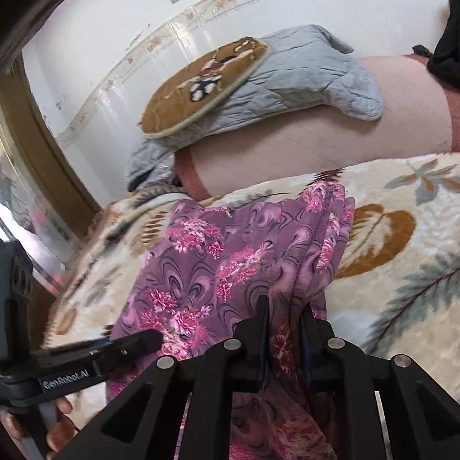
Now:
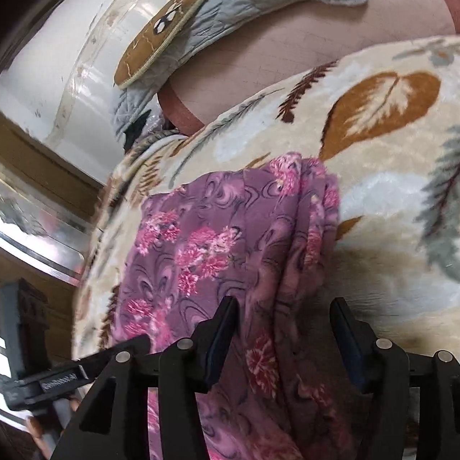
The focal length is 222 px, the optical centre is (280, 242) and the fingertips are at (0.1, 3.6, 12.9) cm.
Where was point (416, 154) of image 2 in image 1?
[373, 297]
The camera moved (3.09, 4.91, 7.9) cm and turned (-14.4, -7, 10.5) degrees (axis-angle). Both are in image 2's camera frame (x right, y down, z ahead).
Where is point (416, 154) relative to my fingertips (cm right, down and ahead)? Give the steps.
Match in image 1: (373, 297)
Lens distortion: too large to triangulate
Depth ≈ 13.3 cm
Right of the camera ≈ 10.2 cm
Down from the camera ≈ -6.6 cm
From the fingertips = (right, down, depth) - fingertips = (10.2, -6.6, 13.3) - (0.1, 3.6, 12.9) = (10.1, -10.2, 0.4) cm
Would the fingertips close on that exact spot? no
